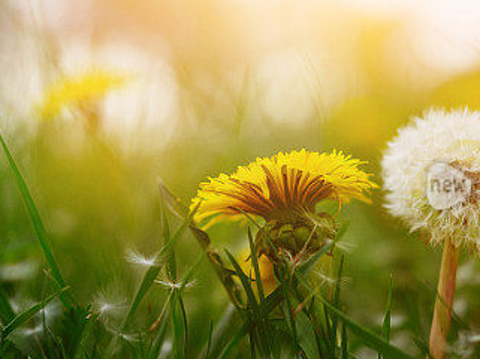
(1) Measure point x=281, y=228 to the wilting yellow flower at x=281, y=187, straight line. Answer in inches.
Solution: 0.5 inches
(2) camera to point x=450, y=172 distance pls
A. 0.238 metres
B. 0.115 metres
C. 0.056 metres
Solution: A.
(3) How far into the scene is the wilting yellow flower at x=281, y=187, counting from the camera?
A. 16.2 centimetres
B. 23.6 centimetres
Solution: B.
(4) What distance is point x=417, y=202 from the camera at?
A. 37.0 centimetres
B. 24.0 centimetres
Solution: B.
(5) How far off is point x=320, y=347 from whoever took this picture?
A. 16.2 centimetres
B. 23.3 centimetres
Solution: B.
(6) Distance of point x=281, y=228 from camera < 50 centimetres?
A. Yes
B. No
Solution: A.
